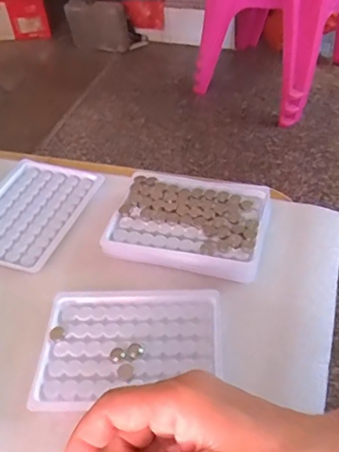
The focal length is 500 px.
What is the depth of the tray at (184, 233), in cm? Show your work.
Edge pixels: (114, 213), (263, 242)
Real size ≈ 13.1 cm
Size in pixels = sqrt((263 - 114)^2 + (242 - 213)^2) = 152 px
Distance from the camera = focal length * real size / size in pixels = 500 * 13.1 / 152 = 43.1 cm
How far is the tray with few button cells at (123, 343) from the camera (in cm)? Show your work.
Edge pixels: (40, 354), (220, 349)
Real size ≈ 13.1 cm
Size in pixels = sqrt((220 - 40)^2 + (354 - 349)^2) = 180 px
Distance from the camera = focal length * real size / size in pixels = 500 * 13.1 / 180 = 36.4 cm
